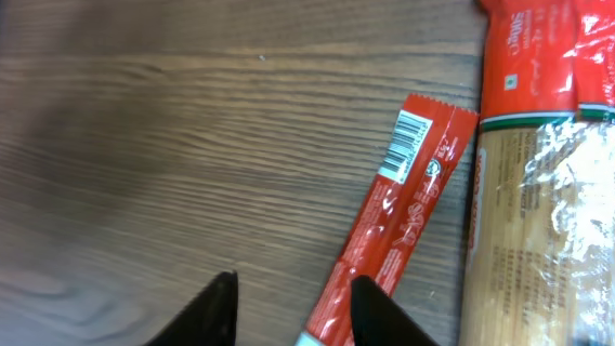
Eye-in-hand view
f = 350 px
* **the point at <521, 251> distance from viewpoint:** 126 mm
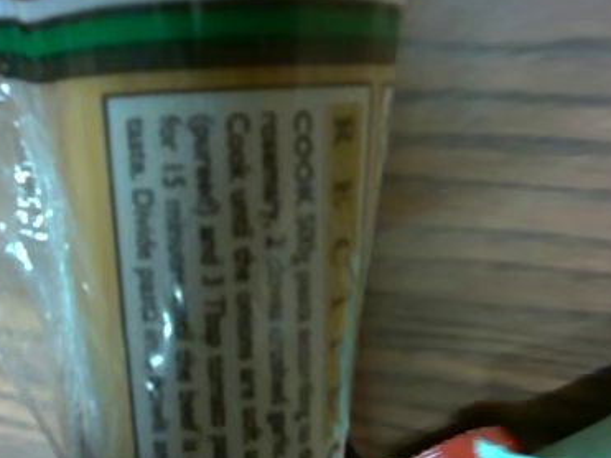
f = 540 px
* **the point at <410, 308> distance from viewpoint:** 124 mm
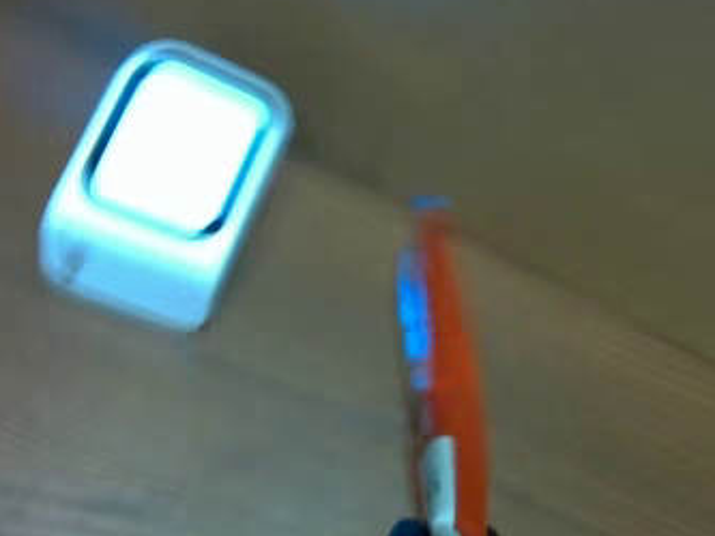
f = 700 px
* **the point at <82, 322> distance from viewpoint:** 403 mm
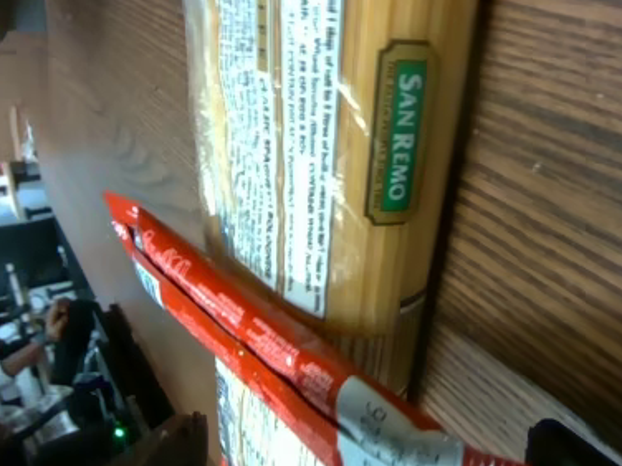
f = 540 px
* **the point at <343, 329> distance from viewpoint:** 114 mm
